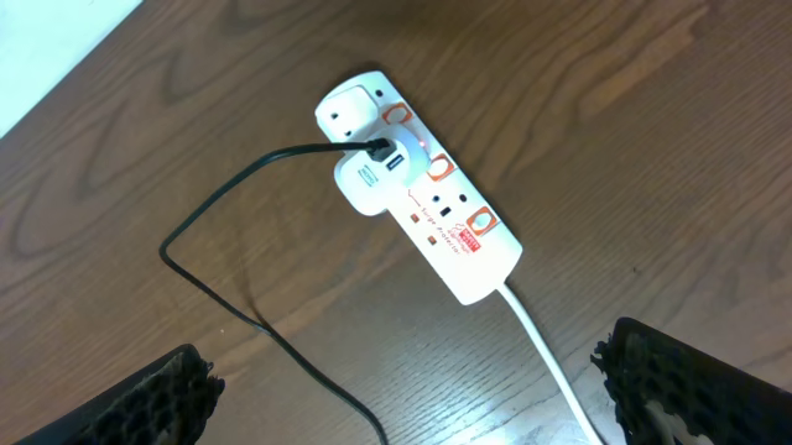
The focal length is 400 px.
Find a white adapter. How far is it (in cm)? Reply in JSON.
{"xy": [413, 184], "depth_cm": 32.0}
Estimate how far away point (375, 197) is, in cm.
29.5
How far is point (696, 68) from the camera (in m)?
0.31
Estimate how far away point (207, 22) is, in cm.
37.5
